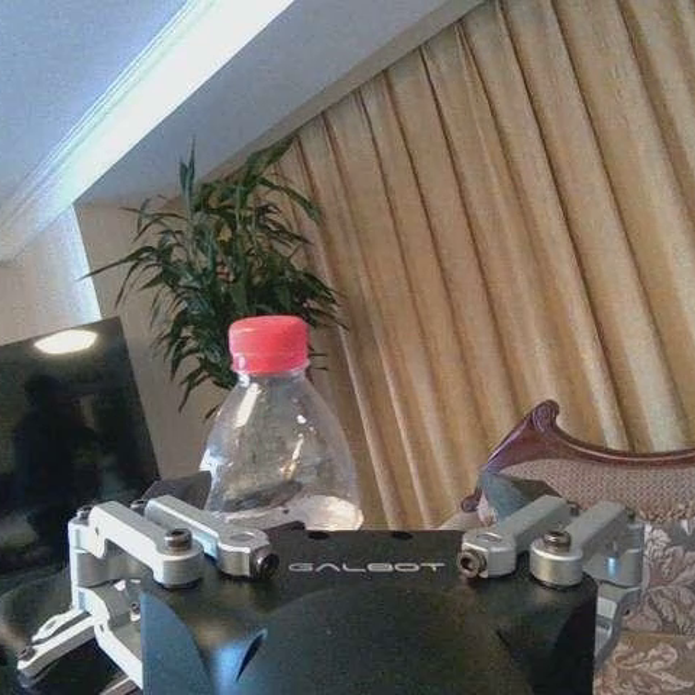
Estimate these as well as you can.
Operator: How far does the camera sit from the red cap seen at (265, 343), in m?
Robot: about 0.216 m
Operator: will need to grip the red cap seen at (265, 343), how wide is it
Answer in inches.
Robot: about 1.2 in
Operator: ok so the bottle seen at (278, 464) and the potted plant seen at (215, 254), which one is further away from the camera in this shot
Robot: the potted plant
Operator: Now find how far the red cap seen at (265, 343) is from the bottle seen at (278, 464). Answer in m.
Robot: about 0.050 m
